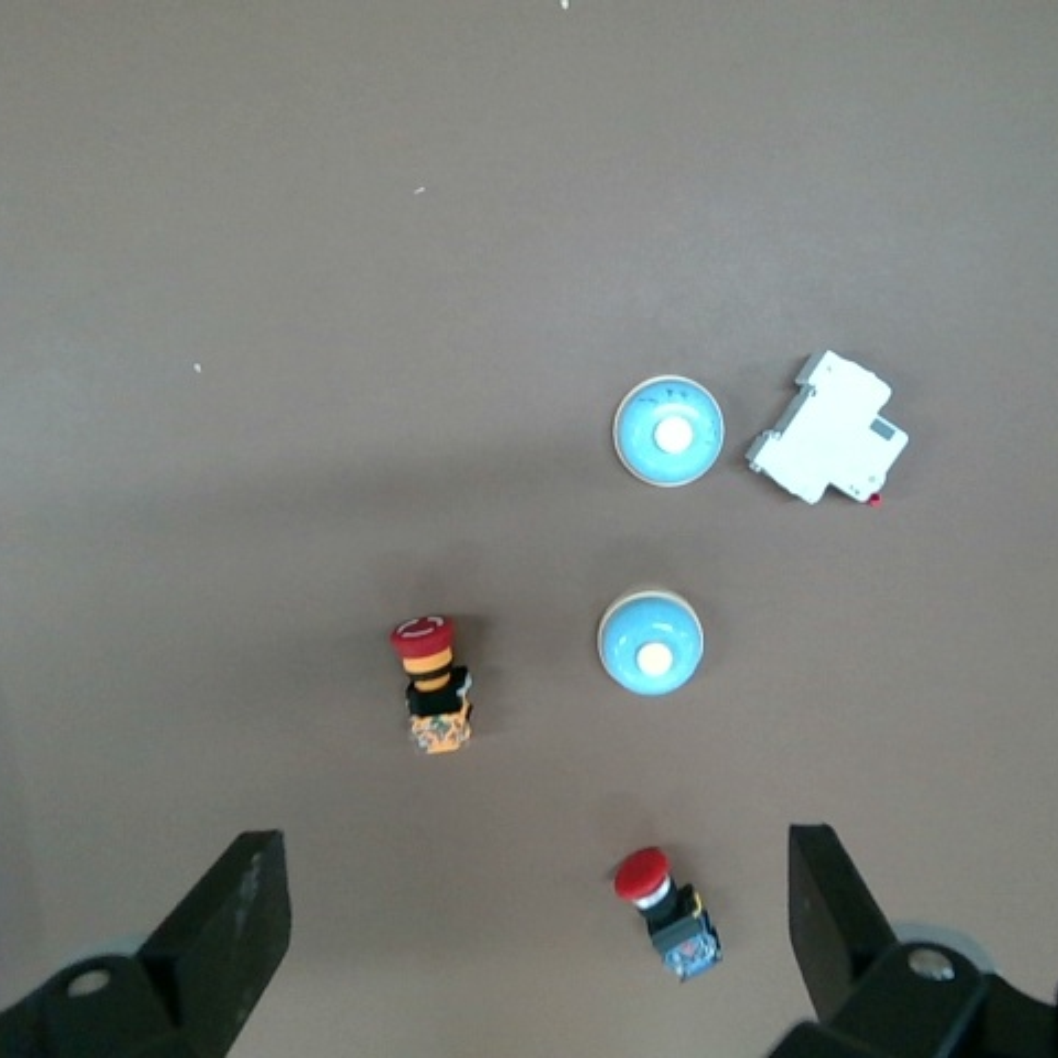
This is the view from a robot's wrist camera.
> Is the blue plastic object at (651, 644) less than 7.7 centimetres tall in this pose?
yes
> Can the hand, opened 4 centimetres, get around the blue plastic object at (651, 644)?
no
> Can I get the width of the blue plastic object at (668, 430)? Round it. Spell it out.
six centimetres
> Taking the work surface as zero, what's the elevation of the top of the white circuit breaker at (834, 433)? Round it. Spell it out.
three centimetres
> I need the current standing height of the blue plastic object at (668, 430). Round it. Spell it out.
four centimetres
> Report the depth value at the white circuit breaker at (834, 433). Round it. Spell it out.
forty-seven centimetres
